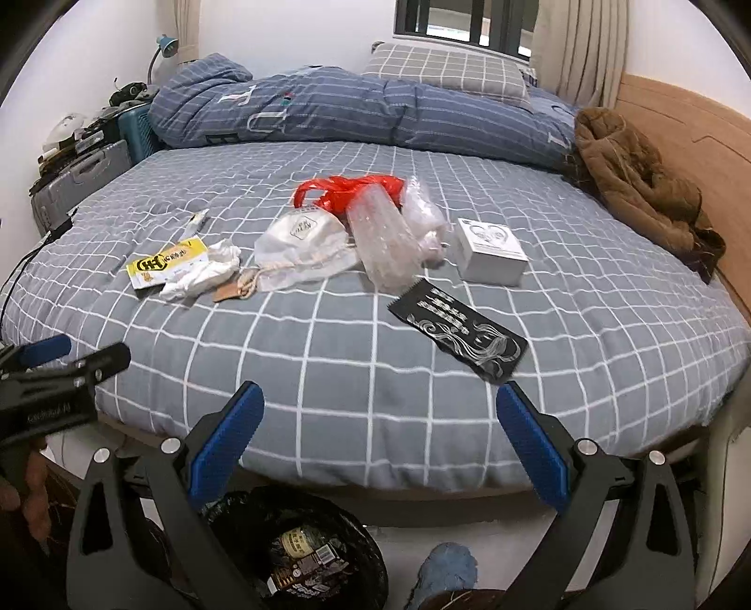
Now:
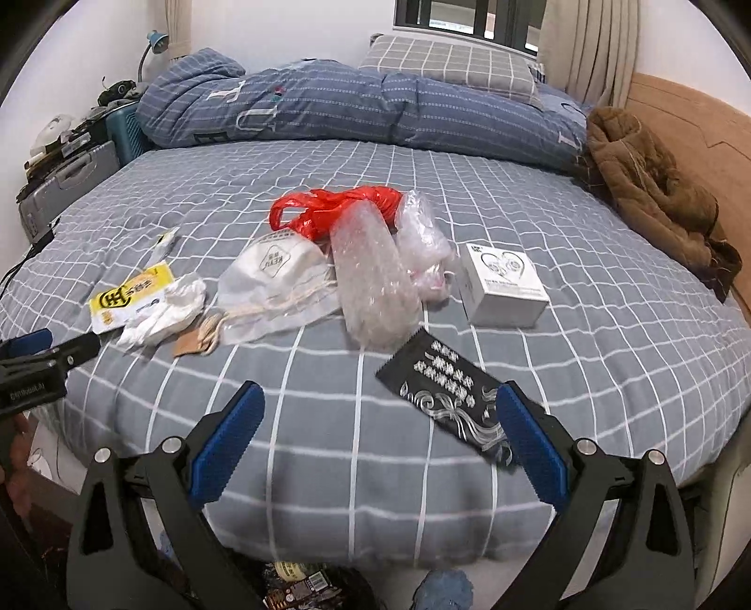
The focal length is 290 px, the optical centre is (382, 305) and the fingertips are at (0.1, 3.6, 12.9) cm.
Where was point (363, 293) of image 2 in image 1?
[378, 249]
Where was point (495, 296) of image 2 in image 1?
[482, 254]
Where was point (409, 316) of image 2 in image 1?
[414, 268]
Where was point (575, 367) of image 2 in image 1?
[554, 314]
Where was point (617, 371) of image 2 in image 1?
[595, 323]
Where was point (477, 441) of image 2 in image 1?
[472, 357]
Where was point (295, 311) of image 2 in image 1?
[320, 266]
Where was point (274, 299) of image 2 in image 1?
[303, 256]
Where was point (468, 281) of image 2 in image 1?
[460, 246]
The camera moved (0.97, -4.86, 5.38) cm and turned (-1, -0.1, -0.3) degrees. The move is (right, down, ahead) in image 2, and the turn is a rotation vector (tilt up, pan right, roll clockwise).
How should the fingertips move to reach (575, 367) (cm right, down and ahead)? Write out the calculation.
Match in image 1: (554, 314)
Lens distortion: too large to triangulate
Depth by eye ≈ 21.2 cm
Right of the camera ≈ 17.2 cm
Down from the camera ≈ 5.4 cm
From the fingertips = (right, down, depth) − fingertips = (17.2, 5.4, 21.2) − (0.1, 3.6, 12.9) = (17.1, 1.8, 8.3) cm
Is that point where the fingertips would close? no
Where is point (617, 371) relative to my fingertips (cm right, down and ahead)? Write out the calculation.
Match in image 1: (595, 323)
Lens distortion: too large to triangulate
Depth by eye ≈ 20.8 cm
Right of the camera ≈ 23.0 cm
Down from the camera ≈ 6.4 cm
From the fingertips = (right, down, depth) − fingertips = (23.0, 6.4, 20.8) − (0.1, 3.6, 12.9) = (22.9, 2.8, 7.9) cm
Is that point where the fingertips would close? no
